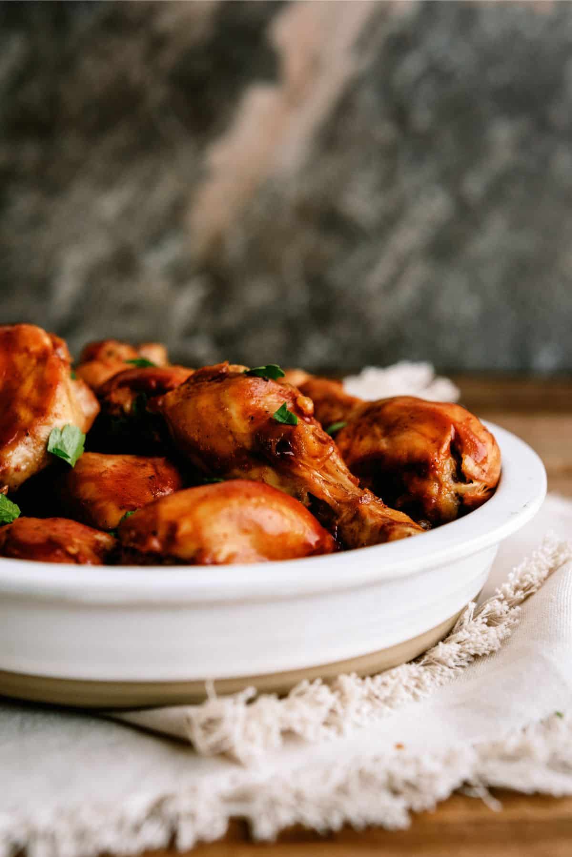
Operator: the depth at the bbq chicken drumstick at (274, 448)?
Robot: 51.3 cm or so.
